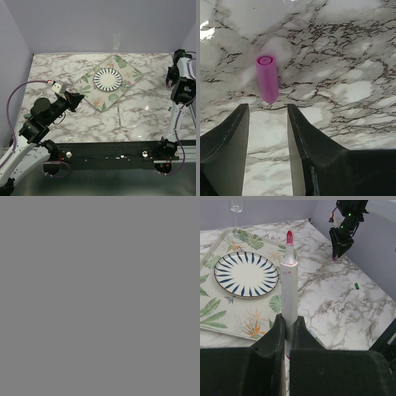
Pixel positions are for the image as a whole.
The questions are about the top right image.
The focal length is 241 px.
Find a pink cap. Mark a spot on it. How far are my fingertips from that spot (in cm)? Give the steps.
Where the fingertips would meet: pixel (267, 109), depth ~ 14.9 cm
Pink cap: pixel (267, 77), depth ~ 14.8 cm
Ahead = object depth - fingertip depth = 14.8 - 14.9 = -0.1 cm
Right of the fingertips ~ 0.0 cm
Down from the fingertips ~ -2.0 cm
Total distance = sqrt(ahead**2 + right**2 + down**2) = sqrt((-0.1)**2 + 0.0**2 + (-2.0)**2) = 2.0 cm
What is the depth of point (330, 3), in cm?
12.7
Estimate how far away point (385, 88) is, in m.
0.17
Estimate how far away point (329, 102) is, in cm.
17.9
